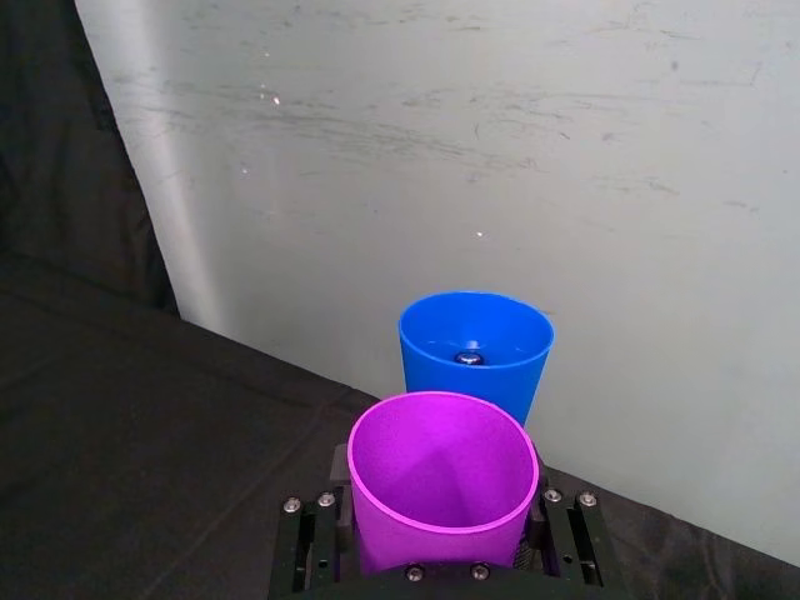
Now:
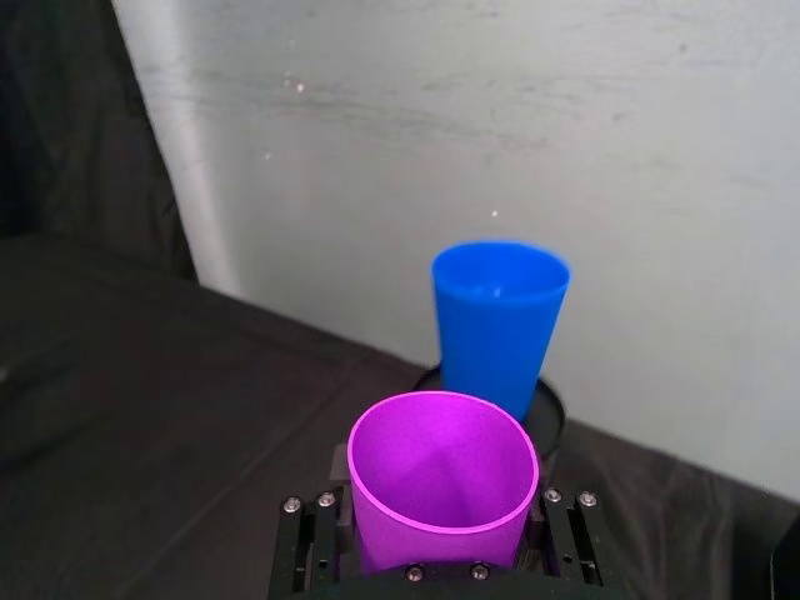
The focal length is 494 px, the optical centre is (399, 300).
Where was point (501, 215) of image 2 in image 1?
[487, 237]
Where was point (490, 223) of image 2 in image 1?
[475, 244]
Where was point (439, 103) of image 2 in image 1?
[420, 119]
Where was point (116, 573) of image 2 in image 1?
out of view
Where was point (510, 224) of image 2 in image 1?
[496, 245]
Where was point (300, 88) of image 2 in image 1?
[276, 101]
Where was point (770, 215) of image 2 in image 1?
[766, 241]
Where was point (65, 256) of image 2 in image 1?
[24, 281]
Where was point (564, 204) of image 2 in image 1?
[551, 226]
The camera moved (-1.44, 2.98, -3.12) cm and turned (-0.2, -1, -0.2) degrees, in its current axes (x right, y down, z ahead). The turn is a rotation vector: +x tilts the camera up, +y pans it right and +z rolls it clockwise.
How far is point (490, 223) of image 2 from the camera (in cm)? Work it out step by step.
Match in image 1: (475, 244)
Lens distortion: small
With the camera's turn undone = (475, 244) rotated by (0.2, 1, 0.2) degrees = (484, 242)
Disparity in y = 242 - 223 = 19 px
Pixels from centre = 242 - 300 = -58 px
Depth = (focal length * move down - pixels from centre * move ahead) / disparity = (494 * 2.98 - (-58) * (-3.12)) / 19 = (1472.12 - 180.96) / 19 = 1291.16 / 19 = 68.0 cm
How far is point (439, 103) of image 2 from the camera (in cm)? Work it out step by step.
Match in image 1: (420, 119)
Lens distortion: small
With the camera's turn undone = (420, 119) rotated by (0.2, 1, 0.2) degrees = (429, 117)
Disparity in y = 117 - 103 = 14 px
Pixels from centre = 117 - 300 = -183 px
Depth = (focal length * move down - pixels from centre * move ahead) / disparity = (494 * 2.98 - (-183) * (-3.12)) / 14 = (1472.12 - 570.96) / 14 = 901.16 / 14 = 64.4 cm
